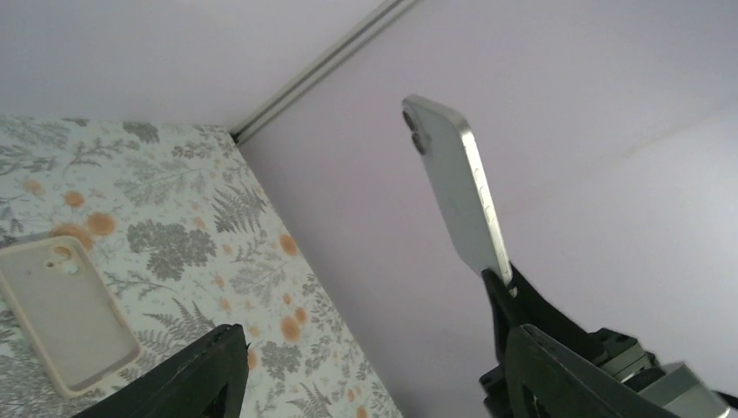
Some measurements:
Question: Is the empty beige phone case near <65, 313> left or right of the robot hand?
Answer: left

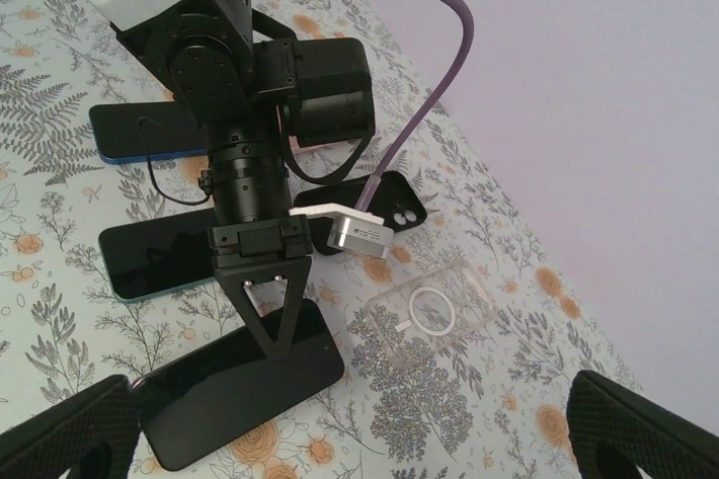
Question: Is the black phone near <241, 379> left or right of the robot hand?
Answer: left

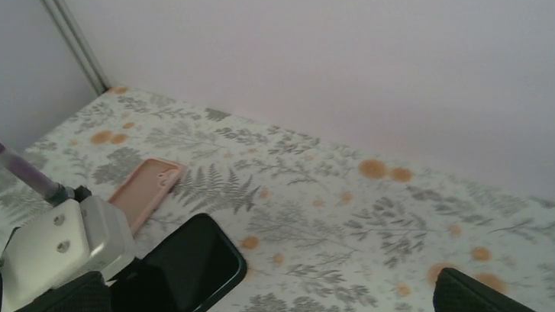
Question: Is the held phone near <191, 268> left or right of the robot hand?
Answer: left

